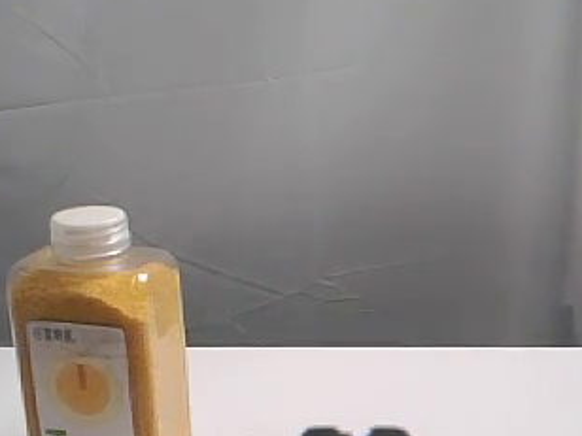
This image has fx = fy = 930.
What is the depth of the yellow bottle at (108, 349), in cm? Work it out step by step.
Real size ~ 9.2 cm
Edge pixels: (17, 358), (185, 343)
Size in pixels = sqrt((185 - 17)**2 + (358 - 343)**2) = 169 px
Distance from the camera = focal length * real size / size in pixels = 930 * 9.2 / 169 = 50.6 cm
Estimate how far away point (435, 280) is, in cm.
94.7
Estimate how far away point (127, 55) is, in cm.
88.5
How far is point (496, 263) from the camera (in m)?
0.933
